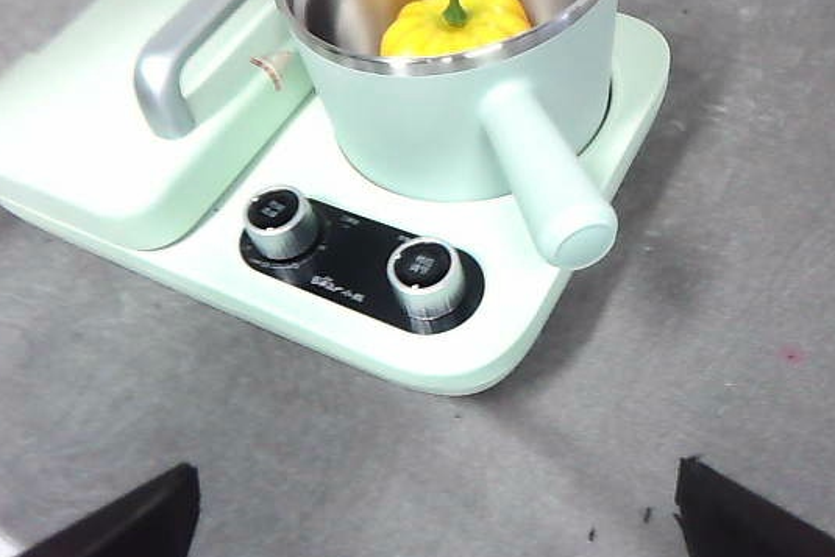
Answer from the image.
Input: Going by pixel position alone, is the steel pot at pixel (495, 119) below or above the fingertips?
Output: Above.
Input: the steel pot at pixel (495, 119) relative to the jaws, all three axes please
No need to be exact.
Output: Right by 2 cm, then up by 4 cm, then forward by 20 cm.
